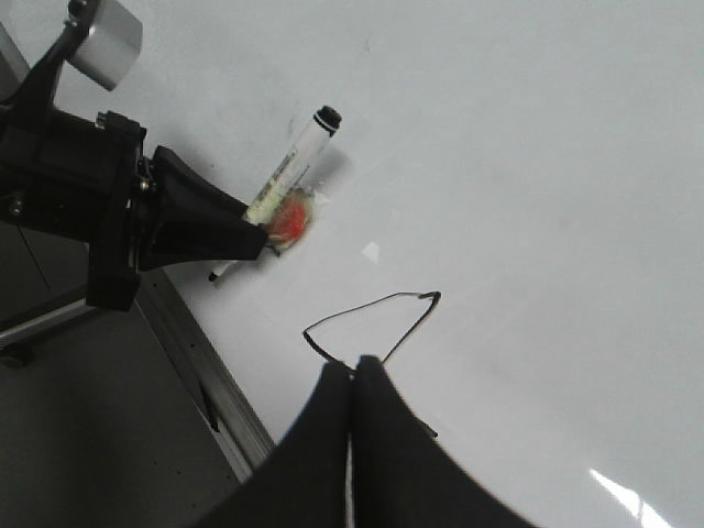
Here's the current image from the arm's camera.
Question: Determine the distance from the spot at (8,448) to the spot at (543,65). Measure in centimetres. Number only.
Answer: 127.5

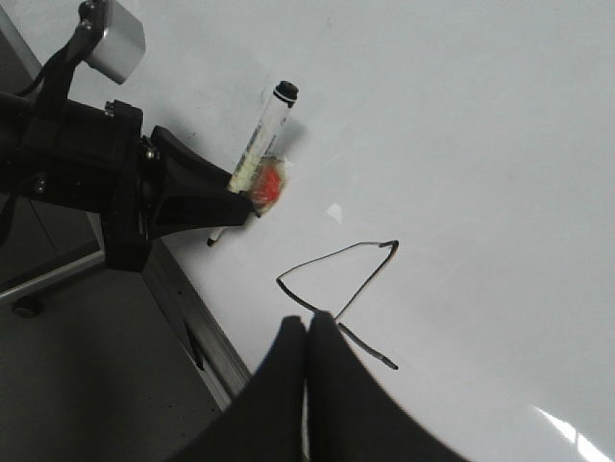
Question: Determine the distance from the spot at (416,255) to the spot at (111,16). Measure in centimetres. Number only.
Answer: 20.8

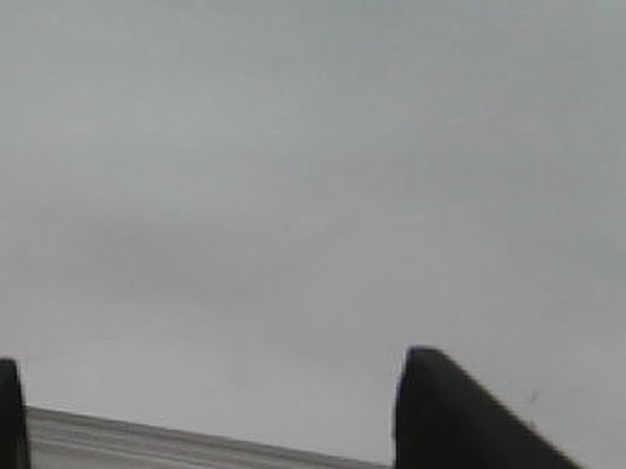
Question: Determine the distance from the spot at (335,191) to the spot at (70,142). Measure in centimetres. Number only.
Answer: 8.2

